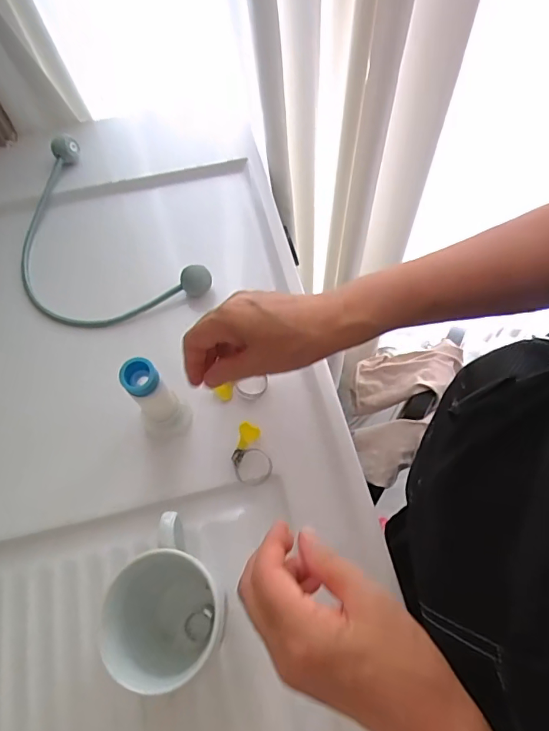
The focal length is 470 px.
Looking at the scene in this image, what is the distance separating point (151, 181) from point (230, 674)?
0.537m

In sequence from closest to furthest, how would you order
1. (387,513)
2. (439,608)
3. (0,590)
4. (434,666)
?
1. (434,666)
2. (439,608)
3. (0,590)
4. (387,513)

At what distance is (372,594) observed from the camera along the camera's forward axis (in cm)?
25.5

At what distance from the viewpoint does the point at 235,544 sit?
1.356 ft

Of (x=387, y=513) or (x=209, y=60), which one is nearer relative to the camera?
(x=209, y=60)

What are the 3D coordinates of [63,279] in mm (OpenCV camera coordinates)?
(-352, -143, 785)

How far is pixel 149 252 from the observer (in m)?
0.826

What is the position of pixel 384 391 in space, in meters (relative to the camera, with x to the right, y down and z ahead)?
(0.176, 0.041, 0.749)

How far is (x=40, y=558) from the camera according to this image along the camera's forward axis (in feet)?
1.351

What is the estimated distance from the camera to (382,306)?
32.8 cm

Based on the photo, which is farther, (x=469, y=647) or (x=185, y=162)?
(x=185, y=162)

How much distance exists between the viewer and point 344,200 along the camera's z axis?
80.1 cm

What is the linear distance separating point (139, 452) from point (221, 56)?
500 millimetres

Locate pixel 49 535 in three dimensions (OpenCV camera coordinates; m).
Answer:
(-0.198, 0.150, 0.414)

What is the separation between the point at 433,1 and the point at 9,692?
820 mm

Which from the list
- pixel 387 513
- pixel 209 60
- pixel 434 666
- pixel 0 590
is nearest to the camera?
pixel 434 666

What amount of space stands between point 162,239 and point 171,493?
51.7 cm

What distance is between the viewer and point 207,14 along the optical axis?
548mm

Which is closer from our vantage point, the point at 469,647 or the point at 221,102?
the point at 469,647

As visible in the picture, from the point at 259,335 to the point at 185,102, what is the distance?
0.460 m

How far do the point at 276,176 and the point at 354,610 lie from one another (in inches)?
22.35

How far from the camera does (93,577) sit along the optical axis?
1.322 ft

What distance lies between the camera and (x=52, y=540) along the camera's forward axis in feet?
1.359
